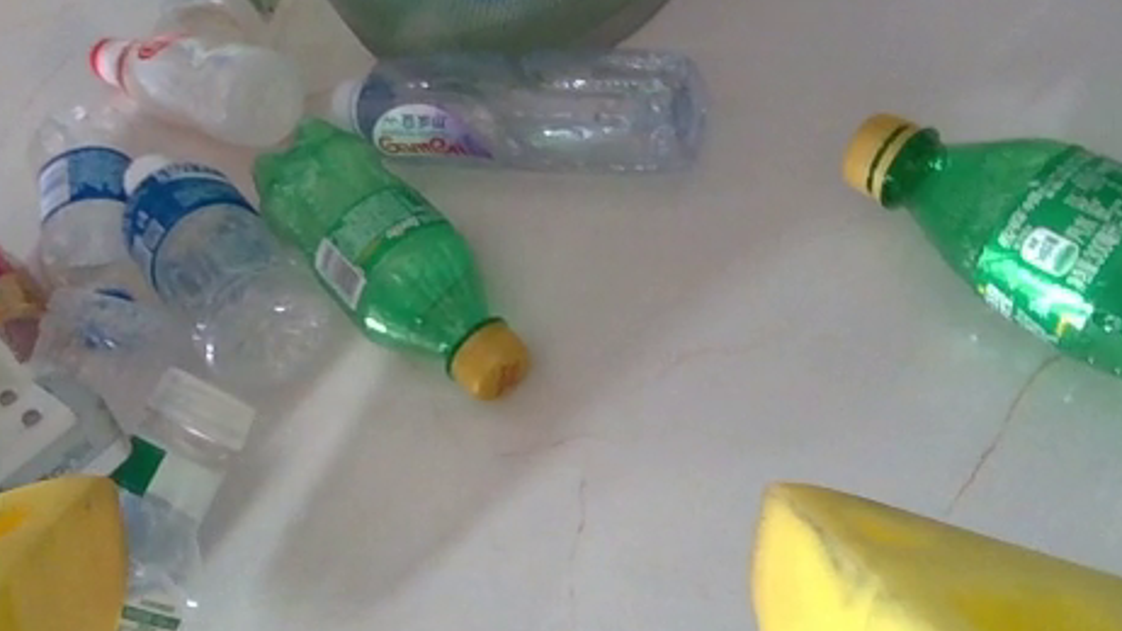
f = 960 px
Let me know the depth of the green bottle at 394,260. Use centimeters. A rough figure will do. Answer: about 39 centimeters
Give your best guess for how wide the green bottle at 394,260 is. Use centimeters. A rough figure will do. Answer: about 6 centimeters
